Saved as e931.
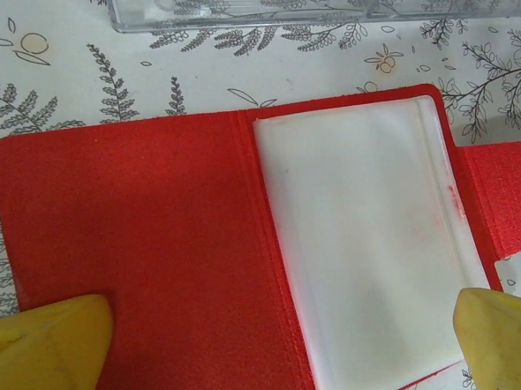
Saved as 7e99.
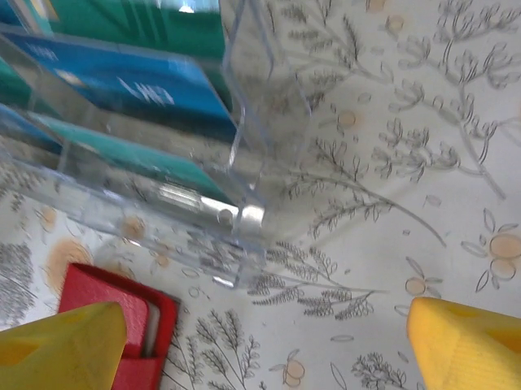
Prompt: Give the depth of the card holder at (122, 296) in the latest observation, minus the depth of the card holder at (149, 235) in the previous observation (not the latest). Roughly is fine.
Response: 73 millimetres

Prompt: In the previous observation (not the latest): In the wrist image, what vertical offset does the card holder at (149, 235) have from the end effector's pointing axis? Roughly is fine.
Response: up by 11 millimetres

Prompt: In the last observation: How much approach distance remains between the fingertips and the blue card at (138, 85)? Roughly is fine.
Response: 49 millimetres

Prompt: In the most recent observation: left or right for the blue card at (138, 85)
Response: left

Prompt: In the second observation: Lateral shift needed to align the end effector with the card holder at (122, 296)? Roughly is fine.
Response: left by 80 millimetres

